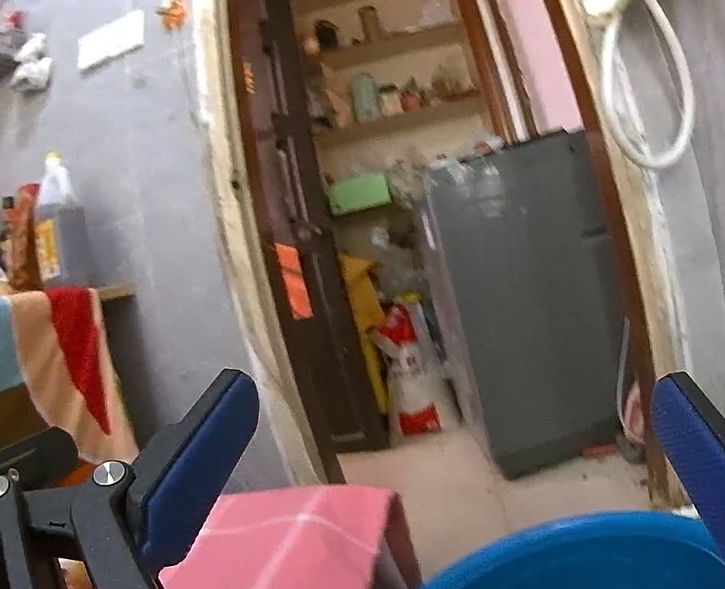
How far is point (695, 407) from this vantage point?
0.080 metres

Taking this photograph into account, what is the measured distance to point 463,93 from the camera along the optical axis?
6.376ft

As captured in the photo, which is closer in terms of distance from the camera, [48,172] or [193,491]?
[193,491]

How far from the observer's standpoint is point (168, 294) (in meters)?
0.822

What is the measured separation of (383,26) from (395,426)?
1786 mm

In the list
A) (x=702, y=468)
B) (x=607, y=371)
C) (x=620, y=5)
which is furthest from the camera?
(x=607, y=371)

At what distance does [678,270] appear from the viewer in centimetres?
70.1

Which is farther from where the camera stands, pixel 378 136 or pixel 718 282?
pixel 378 136

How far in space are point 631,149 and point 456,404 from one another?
1.289 metres

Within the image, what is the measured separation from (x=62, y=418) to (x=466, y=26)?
6.885 feet

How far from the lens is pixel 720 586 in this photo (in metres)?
0.218

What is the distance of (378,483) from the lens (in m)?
1.408

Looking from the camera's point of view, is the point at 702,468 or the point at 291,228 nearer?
the point at 702,468

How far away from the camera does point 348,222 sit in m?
1.890

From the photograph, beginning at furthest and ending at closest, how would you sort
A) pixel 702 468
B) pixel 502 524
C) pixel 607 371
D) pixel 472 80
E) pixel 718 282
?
pixel 472 80
pixel 607 371
pixel 502 524
pixel 718 282
pixel 702 468

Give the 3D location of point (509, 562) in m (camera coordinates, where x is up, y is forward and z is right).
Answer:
(-0.244, 0.358, 0.118)

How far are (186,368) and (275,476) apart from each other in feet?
0.838

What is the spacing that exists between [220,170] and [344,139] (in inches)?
53.80

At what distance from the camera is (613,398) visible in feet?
3.665

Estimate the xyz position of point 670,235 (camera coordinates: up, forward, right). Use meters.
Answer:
(0.093, 0.698, 0.538)

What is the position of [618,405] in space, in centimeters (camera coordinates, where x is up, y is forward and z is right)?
(-31.2, 109.0, 65.7)

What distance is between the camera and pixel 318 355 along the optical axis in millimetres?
1652

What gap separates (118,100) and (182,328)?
1.525 ft
